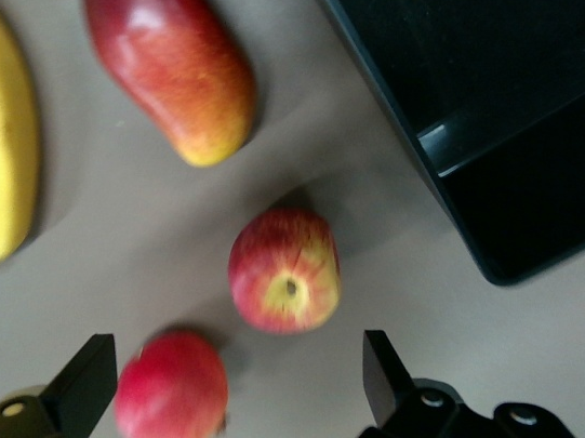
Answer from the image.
- If the pomegranate were pushed directly away from the red-and-yellow apple, would it move to the right or left in the image?
(1) left
(2) right
- 1
- An arm moving in from the image's right side grabs the first object it reaches horizontally. Which is it, the red-and-yellow apple or the pomegranate?
(1) the pomegranate
(2) the red-and-yellow apple
- 2
